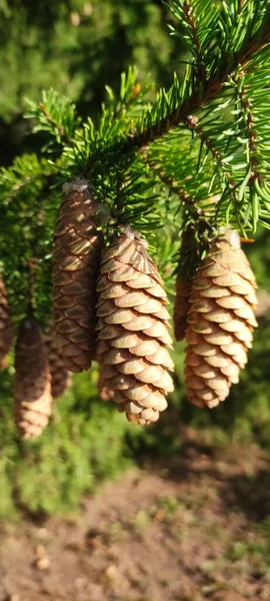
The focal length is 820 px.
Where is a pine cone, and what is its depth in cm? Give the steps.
Pixel: (133, 330)
Edges: (125, 227), (143, 424)
Span in pixels = √((143 - 125)² + (424 - 227)²) = 198 px
Physical span ≈ 8.3 cm
Distance from the camera = focal length · physical span / span in pixels = 820 · 8.3 / 198 = 34.4 cm
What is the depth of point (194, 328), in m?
0.376
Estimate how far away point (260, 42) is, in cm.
30.3
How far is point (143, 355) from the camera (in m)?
0.345
